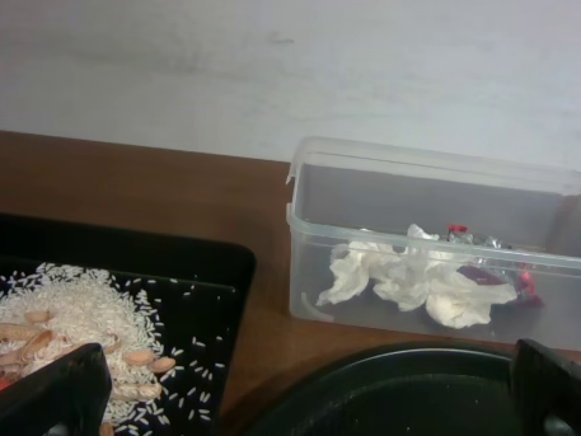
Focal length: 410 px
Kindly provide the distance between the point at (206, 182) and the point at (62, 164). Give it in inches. 7.4 inches
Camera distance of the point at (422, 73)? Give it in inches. 22.1 inches
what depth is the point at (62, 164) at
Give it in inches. 21.6 inches
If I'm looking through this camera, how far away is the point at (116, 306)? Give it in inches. 12.9 inches
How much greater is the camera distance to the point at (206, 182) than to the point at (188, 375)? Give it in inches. 10.3 inches
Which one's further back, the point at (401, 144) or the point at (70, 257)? The point at (401, 144)
